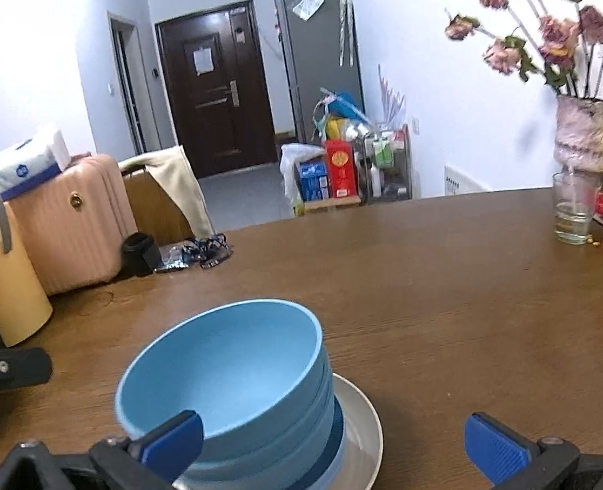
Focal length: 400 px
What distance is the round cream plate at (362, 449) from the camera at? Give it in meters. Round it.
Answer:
Its depth is about 0.29 meters.
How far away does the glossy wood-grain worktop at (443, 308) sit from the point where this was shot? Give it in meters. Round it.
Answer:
About 0.48 meters from the camera.
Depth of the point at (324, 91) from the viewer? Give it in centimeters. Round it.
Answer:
About 303 centimeters.
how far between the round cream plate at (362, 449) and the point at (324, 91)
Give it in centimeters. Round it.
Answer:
About 308 centimeters.
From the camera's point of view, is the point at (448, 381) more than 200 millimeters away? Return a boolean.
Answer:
true
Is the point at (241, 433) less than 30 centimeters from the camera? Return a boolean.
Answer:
true
